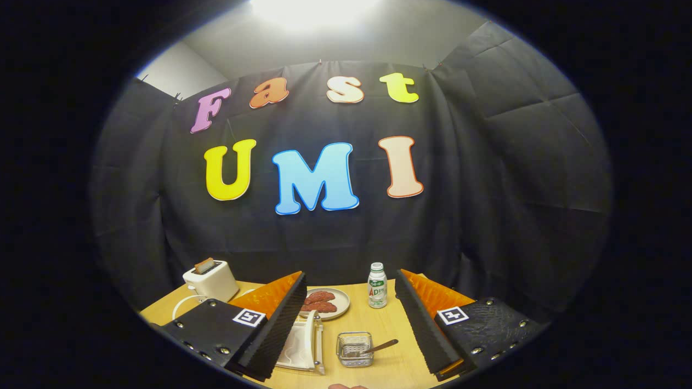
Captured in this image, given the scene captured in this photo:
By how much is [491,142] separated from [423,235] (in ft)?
1.838

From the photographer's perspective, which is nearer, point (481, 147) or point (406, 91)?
point (481, 147)

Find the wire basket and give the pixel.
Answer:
[354,348]

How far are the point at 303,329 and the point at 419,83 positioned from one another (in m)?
1.354

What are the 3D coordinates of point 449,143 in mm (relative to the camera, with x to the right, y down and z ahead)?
(503, -291, 742)

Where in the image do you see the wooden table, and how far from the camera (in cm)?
(381, 326), 36.3 cm

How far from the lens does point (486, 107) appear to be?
493mm

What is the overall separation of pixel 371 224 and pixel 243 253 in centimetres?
60.4

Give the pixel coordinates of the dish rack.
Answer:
(317, 340)

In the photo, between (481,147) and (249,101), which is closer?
(481,147)

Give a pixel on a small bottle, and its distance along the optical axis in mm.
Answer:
[377, 285], 444 mm

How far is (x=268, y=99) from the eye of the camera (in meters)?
0.733

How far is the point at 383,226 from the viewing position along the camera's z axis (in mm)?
709

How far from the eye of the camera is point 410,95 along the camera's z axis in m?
0.765

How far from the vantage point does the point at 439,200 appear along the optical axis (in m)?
0.739

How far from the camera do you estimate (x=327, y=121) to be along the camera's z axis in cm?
73.8

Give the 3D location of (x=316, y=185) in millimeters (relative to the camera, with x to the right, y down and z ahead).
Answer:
(-120, -42, 717)

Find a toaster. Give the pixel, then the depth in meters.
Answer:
(210, 279), 0.423 meters

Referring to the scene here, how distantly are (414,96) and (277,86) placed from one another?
2.363 ft

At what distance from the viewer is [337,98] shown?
0.748m

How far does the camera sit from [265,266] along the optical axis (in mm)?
696
